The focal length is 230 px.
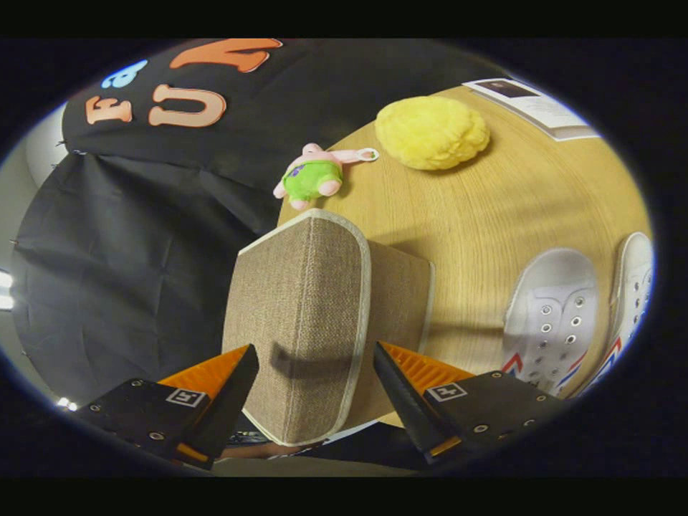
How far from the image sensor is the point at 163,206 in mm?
795

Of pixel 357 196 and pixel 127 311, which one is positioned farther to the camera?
pixel 127 311

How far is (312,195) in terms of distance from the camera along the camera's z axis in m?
0.46

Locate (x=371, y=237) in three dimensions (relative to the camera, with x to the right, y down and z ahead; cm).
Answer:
(4.3, -3.6, 35.7)

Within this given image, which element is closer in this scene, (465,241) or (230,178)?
(465,241)

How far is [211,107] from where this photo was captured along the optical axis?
512mm

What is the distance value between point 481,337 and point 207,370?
23.4cm

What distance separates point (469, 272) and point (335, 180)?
1.011 ft

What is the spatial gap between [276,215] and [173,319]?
0.78 meters

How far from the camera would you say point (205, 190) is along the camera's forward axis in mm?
928

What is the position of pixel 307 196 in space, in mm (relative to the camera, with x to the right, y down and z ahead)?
(-72, -148, 466)

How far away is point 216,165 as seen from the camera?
860 mm

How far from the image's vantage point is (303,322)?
0.440ft

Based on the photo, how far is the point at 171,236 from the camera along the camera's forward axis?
0.81 metres

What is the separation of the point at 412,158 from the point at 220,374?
290 mm

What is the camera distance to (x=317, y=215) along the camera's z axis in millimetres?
153

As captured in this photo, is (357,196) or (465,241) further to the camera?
(357,196)
